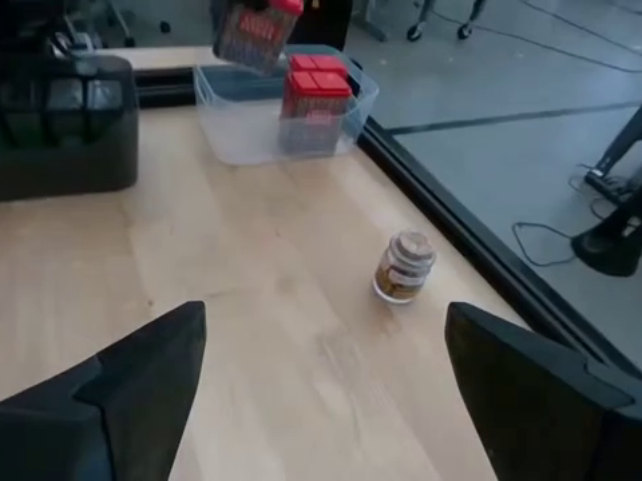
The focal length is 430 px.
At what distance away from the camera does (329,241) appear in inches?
16.78

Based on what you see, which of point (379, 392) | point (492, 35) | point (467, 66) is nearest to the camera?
point (379, 392)

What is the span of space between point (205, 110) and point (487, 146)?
7.724ft

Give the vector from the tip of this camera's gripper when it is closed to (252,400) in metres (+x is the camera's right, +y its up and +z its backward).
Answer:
(-0.049, -0.092, -0.185)

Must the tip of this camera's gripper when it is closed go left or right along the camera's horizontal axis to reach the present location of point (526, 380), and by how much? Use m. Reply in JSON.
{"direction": "right", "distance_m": 0.035}

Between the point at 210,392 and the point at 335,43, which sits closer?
the point at 210,392

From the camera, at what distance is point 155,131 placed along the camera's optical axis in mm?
504

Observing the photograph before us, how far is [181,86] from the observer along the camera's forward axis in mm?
553

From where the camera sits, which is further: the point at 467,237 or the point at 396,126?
the point at 396,126

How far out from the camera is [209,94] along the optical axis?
0.440 m

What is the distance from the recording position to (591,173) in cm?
247.4

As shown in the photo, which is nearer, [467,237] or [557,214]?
[467,237]

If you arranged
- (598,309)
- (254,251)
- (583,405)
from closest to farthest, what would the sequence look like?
(583,405), (254,251), (598,309)

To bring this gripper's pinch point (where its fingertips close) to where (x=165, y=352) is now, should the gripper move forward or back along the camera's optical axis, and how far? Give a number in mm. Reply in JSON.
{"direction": "back", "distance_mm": 34}

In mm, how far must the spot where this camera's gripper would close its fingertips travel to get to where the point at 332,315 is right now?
256

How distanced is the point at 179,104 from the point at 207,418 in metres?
0.420

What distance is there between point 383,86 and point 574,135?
124.3 cm

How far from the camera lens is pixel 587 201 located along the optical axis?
7.550ft

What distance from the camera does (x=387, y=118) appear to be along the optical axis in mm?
2568

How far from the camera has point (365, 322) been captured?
36.3 cm

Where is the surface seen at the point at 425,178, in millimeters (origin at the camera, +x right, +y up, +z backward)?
(121, 73, -515)

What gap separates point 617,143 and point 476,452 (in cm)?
272.6

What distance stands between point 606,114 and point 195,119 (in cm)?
352.7

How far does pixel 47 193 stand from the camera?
38.5 centimetres

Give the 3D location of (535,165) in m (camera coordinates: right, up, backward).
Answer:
(1.182, 0.419, -2.486)

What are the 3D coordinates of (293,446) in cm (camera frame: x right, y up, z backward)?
(-1.8, -13.5, -27.9)

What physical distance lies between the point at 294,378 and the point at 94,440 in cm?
27.1
